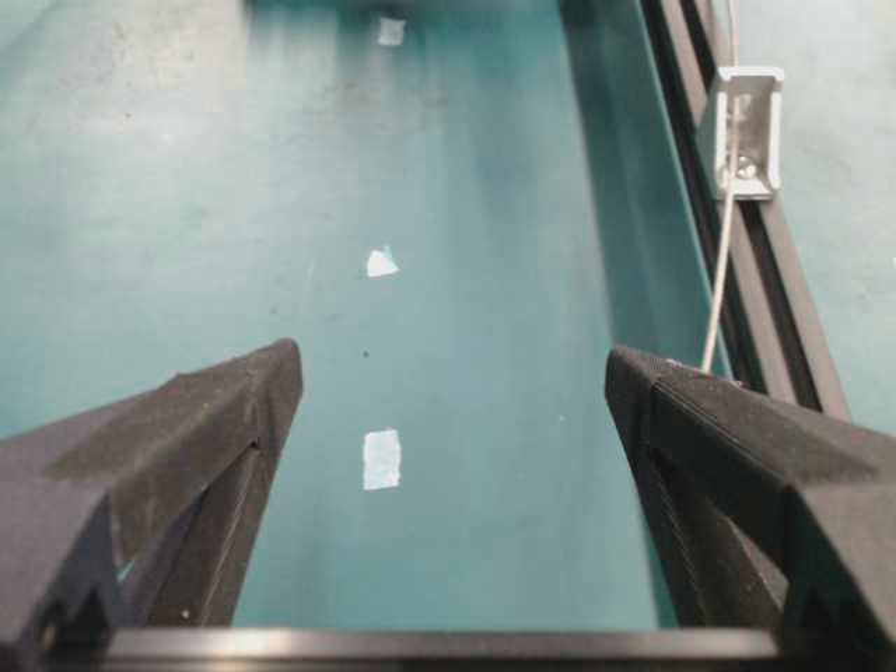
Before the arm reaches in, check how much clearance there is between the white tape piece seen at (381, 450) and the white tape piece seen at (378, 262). approximately 58 mm
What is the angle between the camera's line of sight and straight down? approximately 36°
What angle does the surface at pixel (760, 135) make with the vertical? approximately 10°
